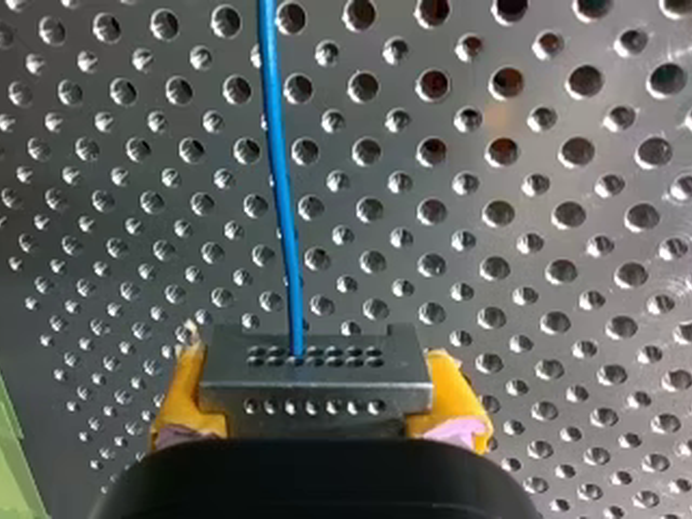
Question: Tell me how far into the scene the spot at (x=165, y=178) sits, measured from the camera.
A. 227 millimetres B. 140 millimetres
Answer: A

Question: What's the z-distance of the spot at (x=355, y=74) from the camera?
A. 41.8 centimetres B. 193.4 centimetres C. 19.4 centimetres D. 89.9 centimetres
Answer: C

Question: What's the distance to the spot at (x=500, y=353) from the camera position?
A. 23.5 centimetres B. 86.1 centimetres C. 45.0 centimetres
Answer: A

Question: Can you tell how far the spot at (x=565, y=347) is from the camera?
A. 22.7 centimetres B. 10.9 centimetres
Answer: A

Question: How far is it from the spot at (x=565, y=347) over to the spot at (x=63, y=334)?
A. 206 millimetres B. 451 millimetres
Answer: A

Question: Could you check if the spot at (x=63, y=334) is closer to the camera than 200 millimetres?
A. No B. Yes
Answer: A

